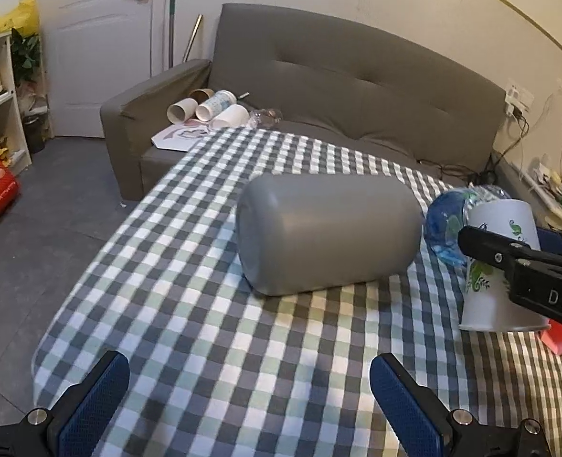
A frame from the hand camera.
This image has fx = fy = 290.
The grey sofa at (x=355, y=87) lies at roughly 97.6 centimetres from the camera.
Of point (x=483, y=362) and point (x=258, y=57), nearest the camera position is point (x=483, y=362).
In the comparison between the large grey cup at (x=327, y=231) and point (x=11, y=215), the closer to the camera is the large grey cup at (x=327, y=231).
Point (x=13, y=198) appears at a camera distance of 89.9 centimetres.
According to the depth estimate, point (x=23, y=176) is 108.9 centimetres from the camera.
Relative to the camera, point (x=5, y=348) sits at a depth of 48.3 centimetres.
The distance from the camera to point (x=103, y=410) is 6.7 centimetres.
